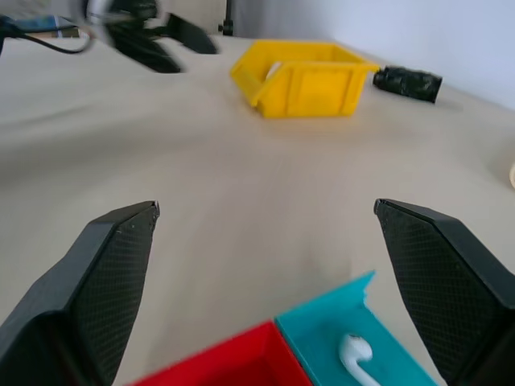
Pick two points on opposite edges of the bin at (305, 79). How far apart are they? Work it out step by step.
Physical size ≈ 18.9 cm
Endpoints: (232, 79), (365, 79)
Size in the image = 365 − 232 = 133 px
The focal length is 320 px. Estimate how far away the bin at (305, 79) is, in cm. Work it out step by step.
Distance from the camera = focal length × physical size / size in the image = 320 × 18.9 / 133 = 45.5 cm
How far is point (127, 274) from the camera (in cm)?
7.7
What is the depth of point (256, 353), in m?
0.163
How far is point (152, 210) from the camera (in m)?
0.101
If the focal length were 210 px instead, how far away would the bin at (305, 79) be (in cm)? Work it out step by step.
Distance from the camera = focal length × physical size / size in the image = 210 × 18.9 / 133 = 29.8 cm
